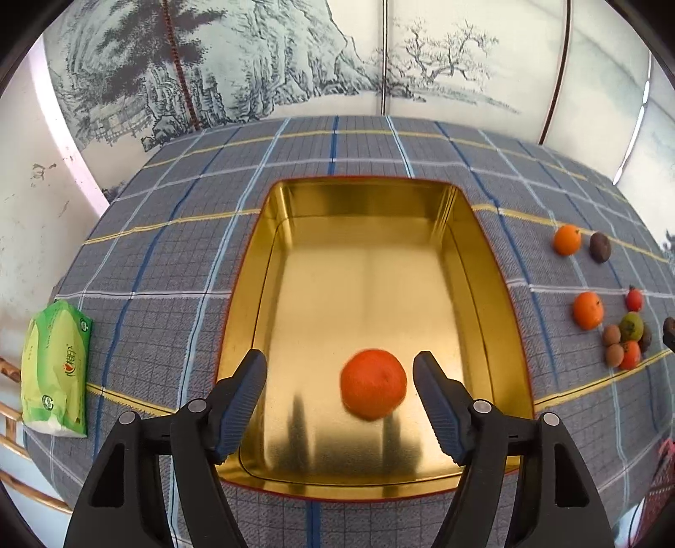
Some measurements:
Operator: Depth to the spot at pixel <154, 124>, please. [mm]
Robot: 475 mm.
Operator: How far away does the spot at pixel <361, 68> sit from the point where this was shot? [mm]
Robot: 450 mm.
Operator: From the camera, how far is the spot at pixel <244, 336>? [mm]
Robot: 164 mm.
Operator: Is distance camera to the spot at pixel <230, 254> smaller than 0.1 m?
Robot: No.
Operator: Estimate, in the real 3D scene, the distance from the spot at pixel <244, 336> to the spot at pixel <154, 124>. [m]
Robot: 0.727 m.
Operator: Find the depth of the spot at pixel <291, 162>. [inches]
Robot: 13.2 in.
